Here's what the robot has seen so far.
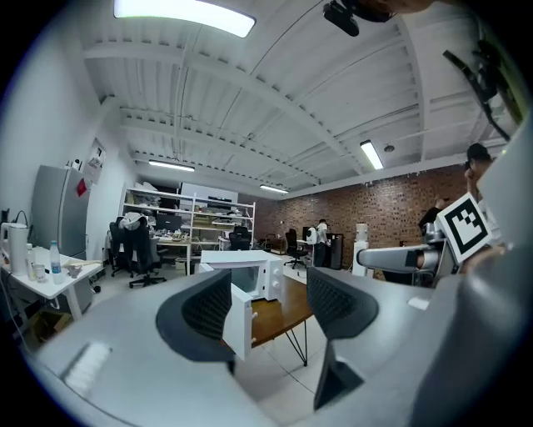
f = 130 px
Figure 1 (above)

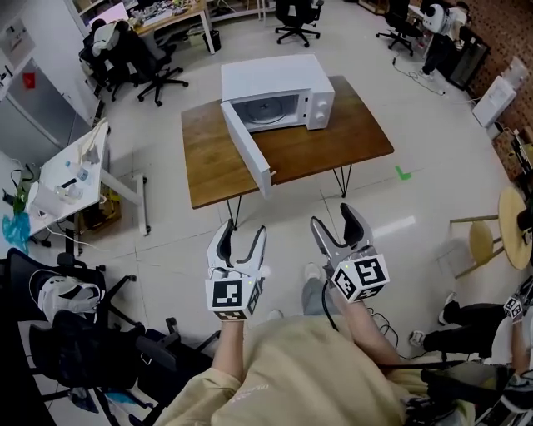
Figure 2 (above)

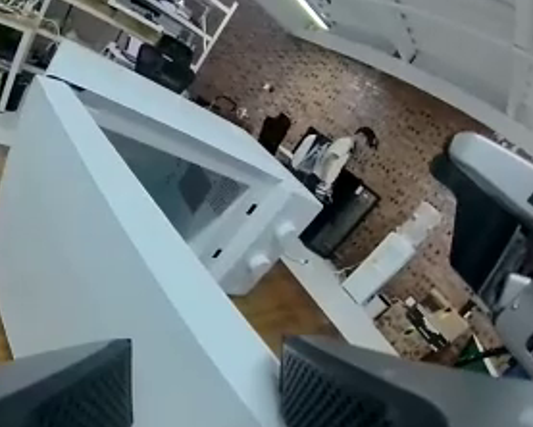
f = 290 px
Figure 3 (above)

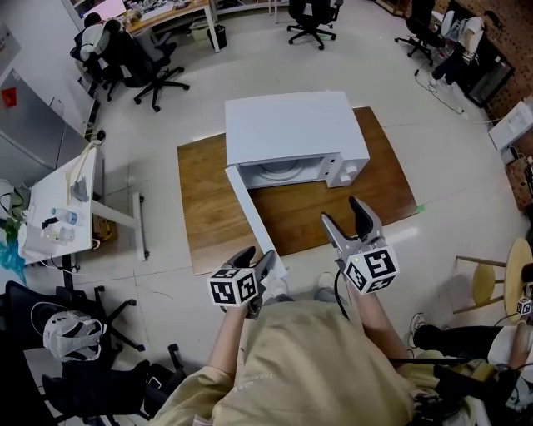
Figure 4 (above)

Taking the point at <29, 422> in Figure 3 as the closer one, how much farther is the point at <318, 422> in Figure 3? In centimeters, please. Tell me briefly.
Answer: The point at <318, 422> in Figure 3 is farther by 3.7 cm.
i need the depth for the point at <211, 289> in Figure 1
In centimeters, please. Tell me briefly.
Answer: It's roughly 6.0 cm from the lens.
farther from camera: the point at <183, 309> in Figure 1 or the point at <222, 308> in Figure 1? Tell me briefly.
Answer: Probably the point at <222, 308> in Figure 1.
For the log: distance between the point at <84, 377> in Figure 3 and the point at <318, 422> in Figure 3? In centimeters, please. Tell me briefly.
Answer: Roughly 6.5 cm in a straight line.
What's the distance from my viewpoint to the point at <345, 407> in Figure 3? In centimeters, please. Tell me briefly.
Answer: Close to 6.6 cm.
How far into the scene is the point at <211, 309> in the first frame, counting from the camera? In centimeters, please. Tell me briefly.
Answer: About 5.8 cm from the camera.
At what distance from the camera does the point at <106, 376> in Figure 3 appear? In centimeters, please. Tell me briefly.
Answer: The point at <106, 376> in Figure 3 sits about 6.5 cm away.
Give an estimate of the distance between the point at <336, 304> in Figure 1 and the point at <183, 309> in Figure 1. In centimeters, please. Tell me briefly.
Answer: Best guess: 7.6 cm.
